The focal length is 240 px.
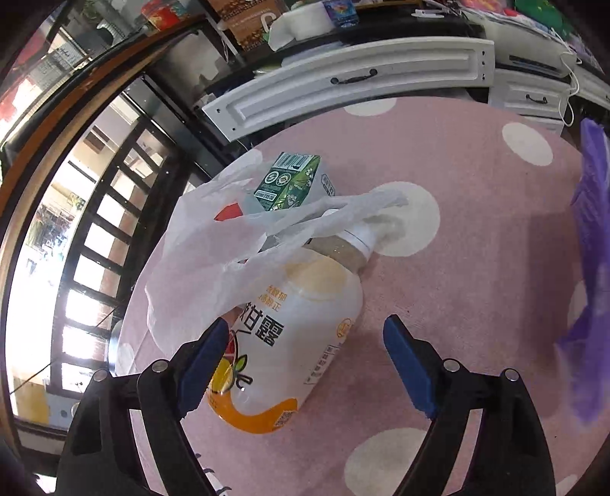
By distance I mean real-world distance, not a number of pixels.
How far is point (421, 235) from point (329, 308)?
0.09m

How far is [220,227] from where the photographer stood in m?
0.14

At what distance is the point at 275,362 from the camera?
108 millimetres

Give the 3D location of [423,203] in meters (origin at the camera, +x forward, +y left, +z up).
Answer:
(0.163, -0.091, 0.041)

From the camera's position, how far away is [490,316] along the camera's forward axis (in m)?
0.11

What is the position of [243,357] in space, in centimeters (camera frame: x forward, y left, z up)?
(10.7, 3.1, -5.1)

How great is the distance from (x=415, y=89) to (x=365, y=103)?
0.35m

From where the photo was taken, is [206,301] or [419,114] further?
[419,114]

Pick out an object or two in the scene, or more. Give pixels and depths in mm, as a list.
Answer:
- white bag (206,260): 135 mm
- pink dotted desk (477,229): 137 mm

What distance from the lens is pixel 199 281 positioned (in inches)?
5.09

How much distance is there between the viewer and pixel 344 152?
8.45 inches

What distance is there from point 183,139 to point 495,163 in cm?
127.9

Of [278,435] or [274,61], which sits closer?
[278,435]

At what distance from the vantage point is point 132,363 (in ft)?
0.72

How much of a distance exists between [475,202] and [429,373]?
0.14 m

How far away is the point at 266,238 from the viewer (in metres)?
0.13

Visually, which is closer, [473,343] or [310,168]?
[473,343]

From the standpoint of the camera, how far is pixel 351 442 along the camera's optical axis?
115mm
